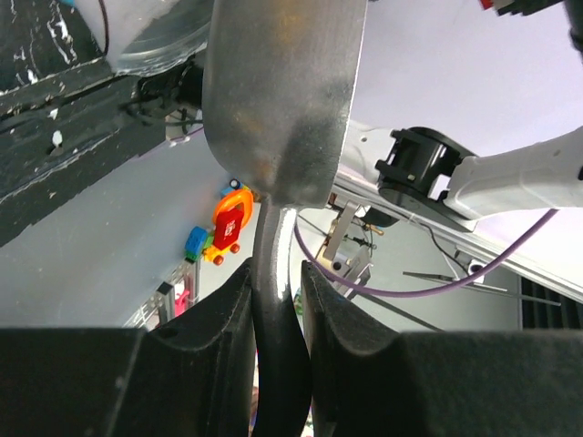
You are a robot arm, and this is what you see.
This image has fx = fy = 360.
(1) What's the camera's distance to the surface at (195, 314) (m)?
Solution: 0.085 m or so.
(2) Which is at a greater distance from the camera, the surface at (15, 122) or the surface at (345, 315)?
Solution: The surface at (15, 122) is farther.
(3) Camera distance of the surface at (68, 159) (m)?
Solution: 0.421 m or so.
(4) In three-dimensional space, how far apart are the surface at (189, 71) and the surface at (345, 315) (m)?
Solution: Roughly 0.539 m in a straight line.
(5) Figure out the depth difference between the surface at (168, 197) and the closer surface at (189, 71)
(in m)
Solution: About 0.143 m.
